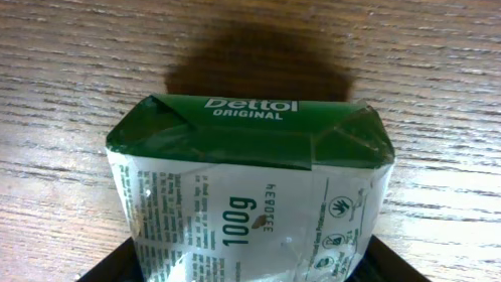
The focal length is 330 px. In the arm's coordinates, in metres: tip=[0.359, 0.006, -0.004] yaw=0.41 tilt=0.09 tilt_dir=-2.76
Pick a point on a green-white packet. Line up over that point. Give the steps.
Green-white packet: pixel (252, 177)
Spot straight below the gripper: (253, 217)
Offset right in the picture ≈ 0.002 m
Offset up in the picture ≈ 0.037 m
Picture right, in the arm's axes = (cos(yaw), sin(yaw)) = (cos(0.41), sin(0.41)) = (0.917, 0.399)
Picture up, in the arm's axes = (-sin(yaw), cos(yaw)) = (-0.399, 0.917)
Move = offset right · picture right + offset up · picture up = 0.002 · (0.917, 0.399) + 0.037 · (-0.399, 0.917) = (-0.013, 0.035) m
Goal = tip + move = (0.359, 0.006) + (-0.013, 0.035) = (0.346, 0.041) m
Distance to move = √((-0.013)² + 0.035²) = 0.037 m
Lined up to begin with (within 0.02 m)? 0.037 ≥ 0.02, so no
